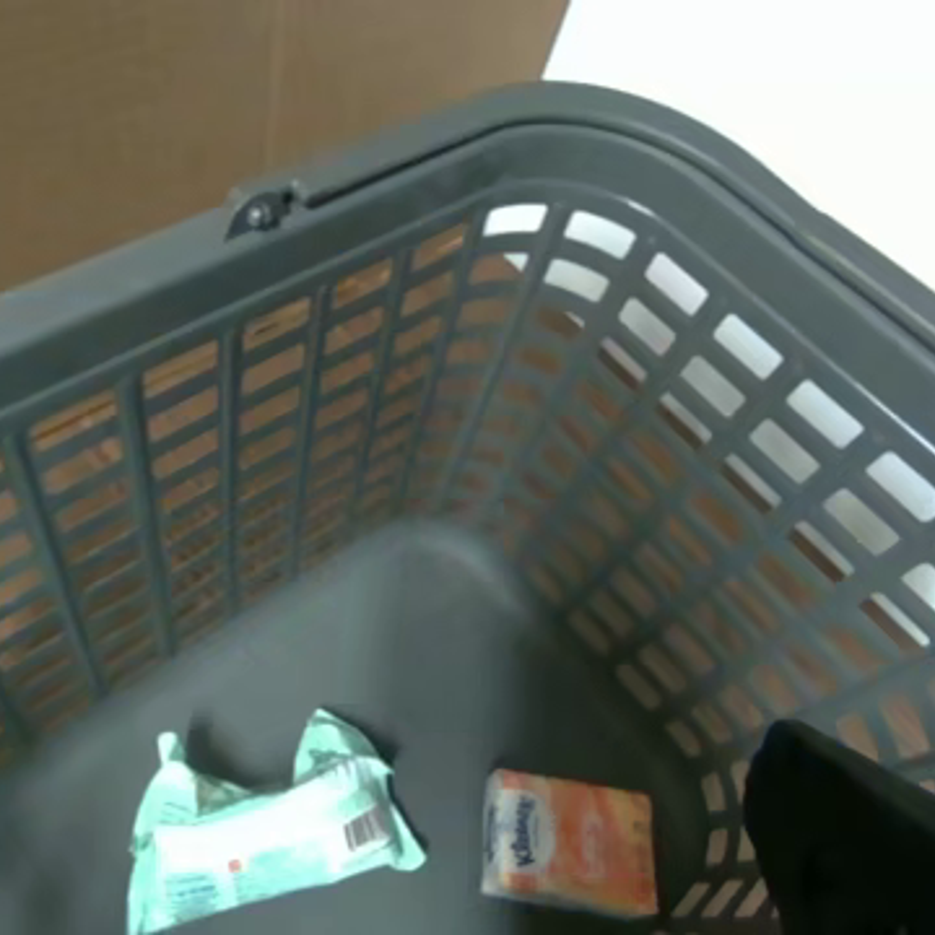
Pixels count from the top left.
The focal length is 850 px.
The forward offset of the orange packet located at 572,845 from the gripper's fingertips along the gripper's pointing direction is 18.9 centimeters.
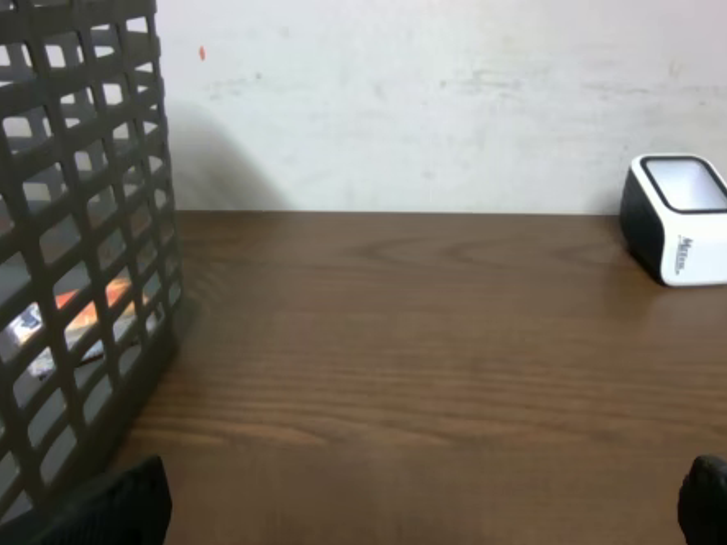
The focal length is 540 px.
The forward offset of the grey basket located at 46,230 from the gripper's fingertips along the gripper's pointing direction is 13.0 centimeters.
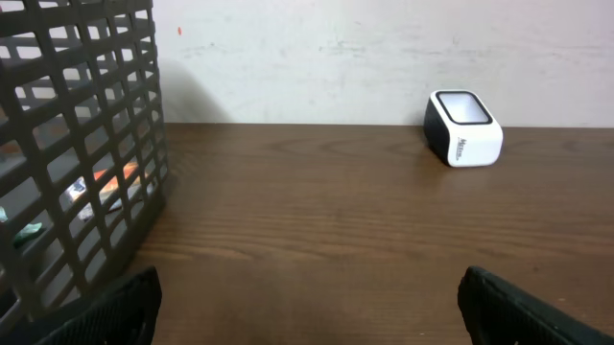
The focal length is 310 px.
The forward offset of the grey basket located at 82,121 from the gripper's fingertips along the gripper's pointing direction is 13.1 centimeters.
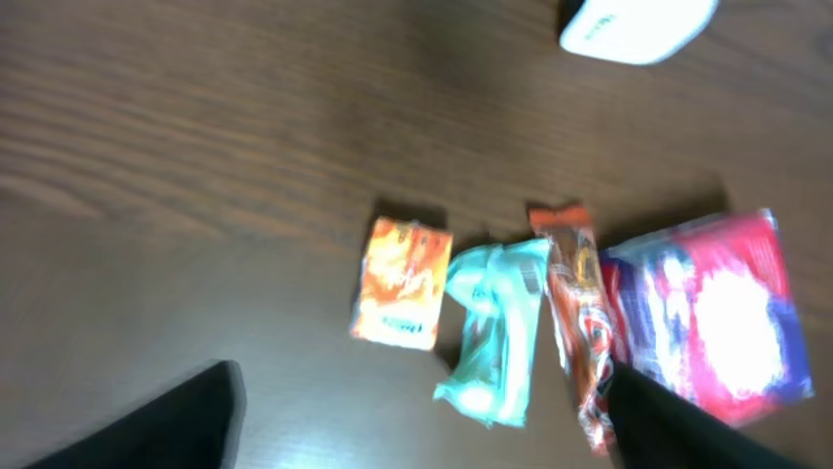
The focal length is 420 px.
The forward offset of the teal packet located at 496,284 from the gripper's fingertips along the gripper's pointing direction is 15.2 centimeters.
